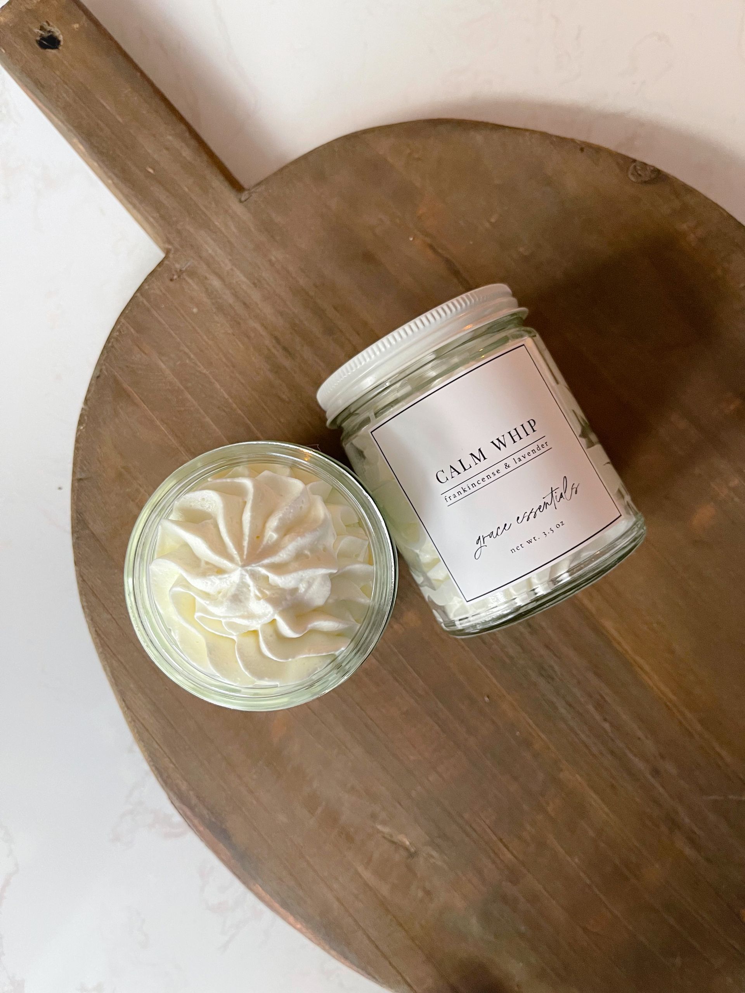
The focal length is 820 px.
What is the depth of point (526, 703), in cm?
28.3
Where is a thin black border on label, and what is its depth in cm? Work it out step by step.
Pixel: (572, 431)
Edge pixels: (449, 379), (546, 564)
Span in pixels = √((546 − 449)² + (564 − 379)²) = 209 px
Actual span ≈ 6.2 cm
Depth = focal length × actual span ÷ span in pixels = 820 × 6.2 ÷ 209 = 24.3 cm
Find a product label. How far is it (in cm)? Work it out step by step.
Pixel: (497, 472)
Edge pixels: (453, 378), (540, 567)
Span in pixels = √((540 − 453)² + (567 − 378)²) = 208 px
Actual span ≈ 6.0 cm
Depth = focal length × actual span ÷ span in pixels = 820 × 6.0 ÷ 208 = 23.7 cm
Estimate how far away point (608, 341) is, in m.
0.280
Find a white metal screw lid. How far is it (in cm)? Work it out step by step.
Pixel: (413, 343)
Edge pixels: (318, 400), (509, 289)
Span in pixels = √((509 − 318)² + (400 − 289)²) = 221 px
Actual span ≈ 6.4 cm
Depth = focal length × actual span ÷ span in pixels = 820 × 6.4 ÷ 221 = 23.7 cm
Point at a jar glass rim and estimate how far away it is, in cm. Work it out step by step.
Pixel: (164, 637)
Edge pixels: (132, 620), (387, 532)
Span in pixels = √((387 − 132)² + (620 − 532)²) = 270 px
Actual span ≈ 8.1 cm
Depth = focal length × actual span ÷ span in pixels = 820 × 8.1 ÷ 270 = 24.6 cm
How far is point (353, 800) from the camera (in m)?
0.283
